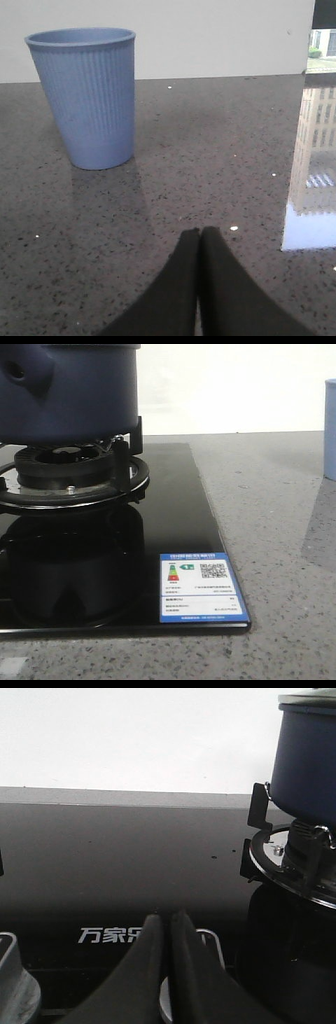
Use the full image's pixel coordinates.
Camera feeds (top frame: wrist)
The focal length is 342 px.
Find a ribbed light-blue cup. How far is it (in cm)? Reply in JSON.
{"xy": [89, 95], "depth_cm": 25.6}
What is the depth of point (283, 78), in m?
0.548
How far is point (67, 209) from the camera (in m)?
0.250
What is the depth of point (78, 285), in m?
0.189
